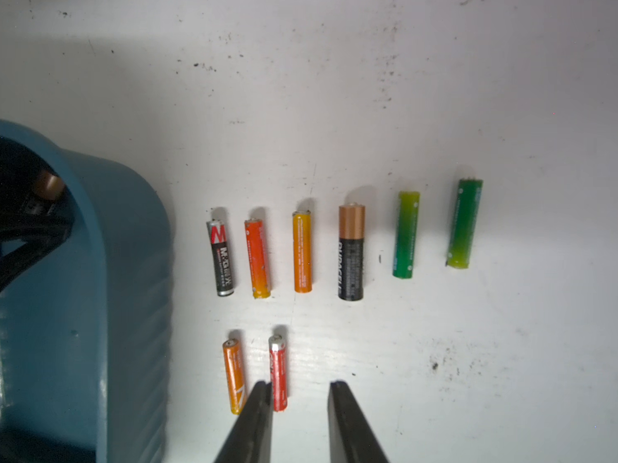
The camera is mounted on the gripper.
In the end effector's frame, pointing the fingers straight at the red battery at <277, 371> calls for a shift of 0.9 cm left and 5.2 cm down.
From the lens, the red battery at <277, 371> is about 16.6 cm away.
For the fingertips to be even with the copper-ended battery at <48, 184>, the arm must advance 9.7 cm.
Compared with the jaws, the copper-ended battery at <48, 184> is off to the left.
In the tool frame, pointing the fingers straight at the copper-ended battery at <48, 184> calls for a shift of 14.6 cm left and 4.1 cm up.
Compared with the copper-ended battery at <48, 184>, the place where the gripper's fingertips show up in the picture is lower.
